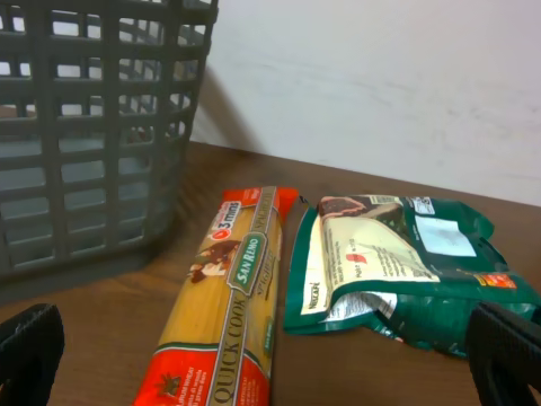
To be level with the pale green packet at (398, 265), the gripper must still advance 18 centimeters.
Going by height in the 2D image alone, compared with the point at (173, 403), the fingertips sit higher.
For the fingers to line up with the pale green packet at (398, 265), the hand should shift 10 centimeters to the right.
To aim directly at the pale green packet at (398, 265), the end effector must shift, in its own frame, down.
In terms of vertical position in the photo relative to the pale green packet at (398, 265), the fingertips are further down.
